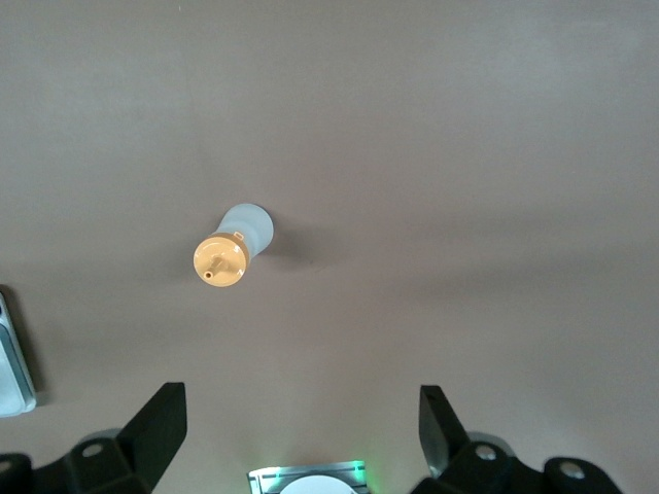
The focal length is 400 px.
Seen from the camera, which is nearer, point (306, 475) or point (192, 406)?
point (192, 406)

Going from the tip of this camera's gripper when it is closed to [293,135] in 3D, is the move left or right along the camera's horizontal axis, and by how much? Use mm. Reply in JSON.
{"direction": "left", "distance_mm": 39}

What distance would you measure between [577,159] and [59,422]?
34.26 inches

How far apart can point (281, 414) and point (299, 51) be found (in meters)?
0.530

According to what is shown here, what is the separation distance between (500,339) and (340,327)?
24.5 cm

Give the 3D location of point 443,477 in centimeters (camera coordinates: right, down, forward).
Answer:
(2.6, 5.3, 9.1)

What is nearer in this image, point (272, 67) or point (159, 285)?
point (272, 67)

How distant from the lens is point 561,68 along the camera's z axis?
500 mm

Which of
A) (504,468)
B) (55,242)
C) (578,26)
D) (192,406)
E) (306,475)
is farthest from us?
(306,475)

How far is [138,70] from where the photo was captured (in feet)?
1.623

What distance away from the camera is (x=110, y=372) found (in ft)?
2.000

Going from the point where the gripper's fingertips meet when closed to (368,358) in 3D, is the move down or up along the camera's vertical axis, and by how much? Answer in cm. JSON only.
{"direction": "down", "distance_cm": 10.8}

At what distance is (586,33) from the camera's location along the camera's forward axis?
489 mm

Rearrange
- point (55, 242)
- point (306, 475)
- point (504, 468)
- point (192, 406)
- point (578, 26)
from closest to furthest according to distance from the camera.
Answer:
point (504, 468), point (578, 26), point (55, 242), point (192, 406), point (306, 475)

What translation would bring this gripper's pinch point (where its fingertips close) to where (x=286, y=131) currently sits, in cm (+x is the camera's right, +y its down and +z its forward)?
(-4.8, -21.2, 35.3)

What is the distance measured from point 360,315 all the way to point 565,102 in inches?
15.57

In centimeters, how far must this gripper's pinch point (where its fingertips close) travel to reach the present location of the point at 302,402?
50.1

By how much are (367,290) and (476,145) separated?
0.247 m

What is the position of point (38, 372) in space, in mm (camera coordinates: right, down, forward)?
(-452, 190, 608)

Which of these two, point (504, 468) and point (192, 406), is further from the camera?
point (192, 406)

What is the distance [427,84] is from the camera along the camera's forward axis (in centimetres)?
50.3

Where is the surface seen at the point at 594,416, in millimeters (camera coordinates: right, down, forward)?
(427, 273, 642)

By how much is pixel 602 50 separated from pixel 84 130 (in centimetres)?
66.8

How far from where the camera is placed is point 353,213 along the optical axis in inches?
21.53

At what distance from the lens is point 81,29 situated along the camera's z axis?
48.2cm

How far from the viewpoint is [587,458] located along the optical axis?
0.664 metres

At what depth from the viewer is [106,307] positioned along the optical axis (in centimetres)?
58.0
